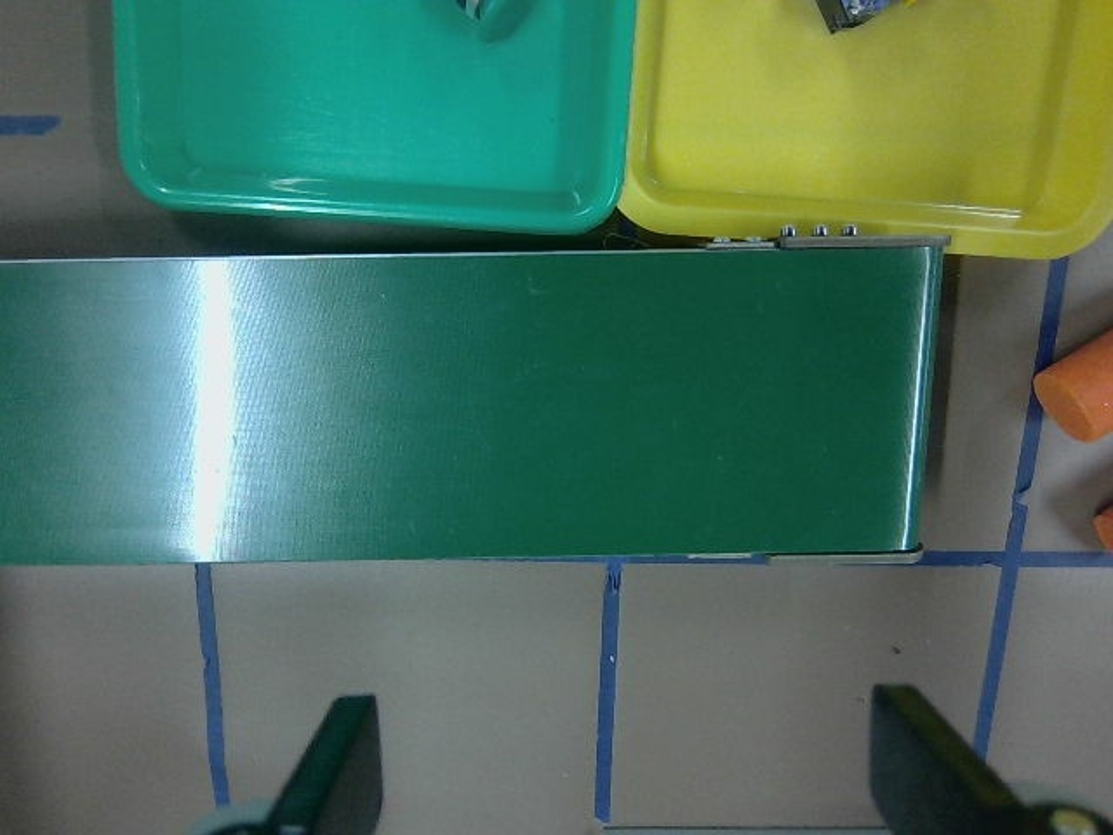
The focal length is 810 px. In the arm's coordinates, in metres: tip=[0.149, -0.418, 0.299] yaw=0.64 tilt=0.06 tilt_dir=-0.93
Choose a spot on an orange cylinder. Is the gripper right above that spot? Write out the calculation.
Orange cylinder: at (1075, 387)
Spot straight below the gripper: (585, 453)
Offset right in the picture: about 0.260 m
Offset up in the picture: about 0.023 m
Picture right, in the arm's axes = (cos(yaw), sin(yaw)) = (cos(0.64), sin(0.64)) = (0.802, 0.597)
Picture up, in the arm's axes = (-sin(yaw), cos(yaw)) = (-0.597, 0.802)
Move = offset right * picture right + offset up * picture up = 0.260 * (0.802, 0.597) + 0.023 * (-0.597, 0.802) = (0.195, 0.174) m
New position = tip + move = (0.149, -0.418) + (0.195, 0.174) = (0.344, -0.244) m
Distance to move = sqrt(0.195^2 + 0.174^2) = 0.261 m
Lined up (within 0.02 m)? 0.261 >= 0.02, so no
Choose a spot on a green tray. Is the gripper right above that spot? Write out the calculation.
Green tray: at (341, 108)
Spot straight below the gripper: (585, 453)
Offset right in the picture: about -0.121 m
Offset up in the picture: about 0.174 m
Picture right, in the arm's axes = (cos(yaw), sin(yaw)) = (cos(0.64), sin(0.64)) = (0.802, 0.597)
Picture up, in the arm's axes = (-sin(yaw), cos(yaw)) = (-0.597, 0.802)
Move = offset right * picture right + offset up * picture up = -0.121 * (0.802, 0.597) + 0.174 * (-0.597, 0.802) = (-0.201, 0.067) m
New position = tip + move = (0.149, -0.418) + (-0.201, 0.067) = (-0.052, -0.351) m
Distance to move = sqrt((-0.201)^2 + 0.067^2) = 0.212 m
Lined up (within 0.02 m)? 0.212 >= 0.02, so no
